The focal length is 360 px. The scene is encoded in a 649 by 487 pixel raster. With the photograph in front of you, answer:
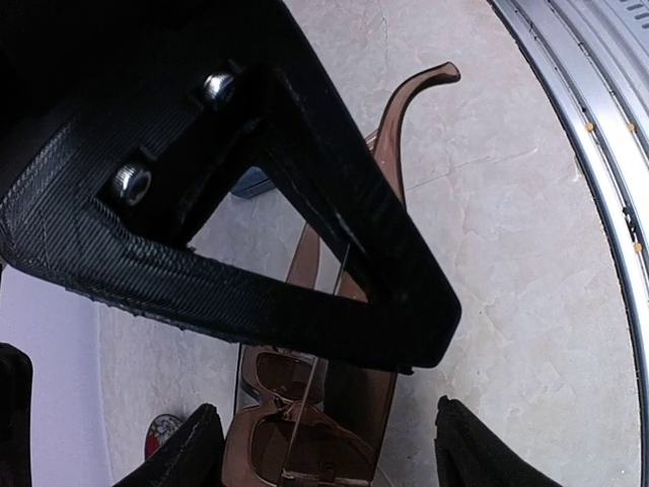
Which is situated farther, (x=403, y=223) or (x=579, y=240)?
(x=579, y=240)

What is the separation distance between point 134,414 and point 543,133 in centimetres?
57.4

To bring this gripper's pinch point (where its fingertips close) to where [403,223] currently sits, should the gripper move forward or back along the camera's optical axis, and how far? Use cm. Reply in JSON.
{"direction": "back", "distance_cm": 3.1}

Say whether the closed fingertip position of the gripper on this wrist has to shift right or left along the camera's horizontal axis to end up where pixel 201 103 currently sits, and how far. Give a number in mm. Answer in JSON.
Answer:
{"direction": "left", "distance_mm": 21}

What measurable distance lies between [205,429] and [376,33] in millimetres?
349

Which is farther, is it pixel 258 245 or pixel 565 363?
pixel 258 245

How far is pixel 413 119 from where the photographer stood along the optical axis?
0.27 metres

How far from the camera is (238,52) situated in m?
0.05

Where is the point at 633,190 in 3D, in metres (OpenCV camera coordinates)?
(0.189, -0.033, 0.162)

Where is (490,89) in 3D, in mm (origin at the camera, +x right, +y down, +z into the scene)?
(123, -115, 231)

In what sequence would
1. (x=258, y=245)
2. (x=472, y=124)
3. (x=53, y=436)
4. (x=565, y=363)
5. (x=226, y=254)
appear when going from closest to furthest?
(x=565, y=363), (x=472, y=124), (x=258, y=245), (x=226, y=254), (x=53, y=436)

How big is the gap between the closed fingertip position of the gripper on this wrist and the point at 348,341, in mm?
47

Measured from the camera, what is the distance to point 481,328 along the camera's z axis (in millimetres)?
206

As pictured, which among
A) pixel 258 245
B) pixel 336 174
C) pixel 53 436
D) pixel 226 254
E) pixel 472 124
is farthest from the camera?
pixel 53 436

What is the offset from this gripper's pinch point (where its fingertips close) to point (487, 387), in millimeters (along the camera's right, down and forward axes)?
(99, 38, 101)

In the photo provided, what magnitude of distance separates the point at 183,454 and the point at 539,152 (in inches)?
9.68

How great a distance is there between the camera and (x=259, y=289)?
0.06 m

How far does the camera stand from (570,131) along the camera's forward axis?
0.19 meters

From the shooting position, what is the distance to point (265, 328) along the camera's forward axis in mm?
56

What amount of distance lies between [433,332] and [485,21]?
0.29 m

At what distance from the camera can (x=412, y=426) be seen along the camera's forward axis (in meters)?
0.22

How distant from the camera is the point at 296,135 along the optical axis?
0.202ft

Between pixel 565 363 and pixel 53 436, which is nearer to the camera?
pixel 565 363

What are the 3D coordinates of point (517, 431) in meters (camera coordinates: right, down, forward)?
(0.117, 0.114, 0.176)

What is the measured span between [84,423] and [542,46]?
801mm

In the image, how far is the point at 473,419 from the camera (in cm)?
7.8

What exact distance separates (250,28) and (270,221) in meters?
0.28
